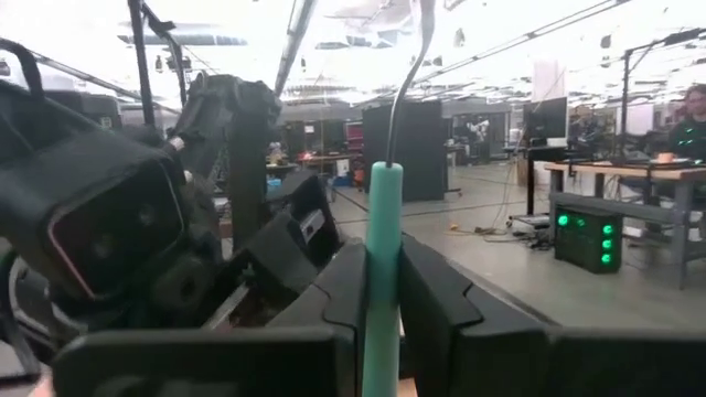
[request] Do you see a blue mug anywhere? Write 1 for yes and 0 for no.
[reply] 0
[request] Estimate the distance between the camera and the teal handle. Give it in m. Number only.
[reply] 0.09
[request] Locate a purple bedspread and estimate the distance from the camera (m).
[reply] no purple bedspread in this image
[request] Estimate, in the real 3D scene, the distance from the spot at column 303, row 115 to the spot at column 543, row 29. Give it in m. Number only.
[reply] 3.45
